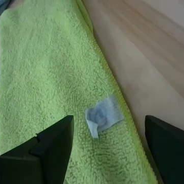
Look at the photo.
Operator: How wide is the small white label at pixel 103,114 from the gripper's point of view? [cm]
Robot: I'd say 2.7 centimetres.
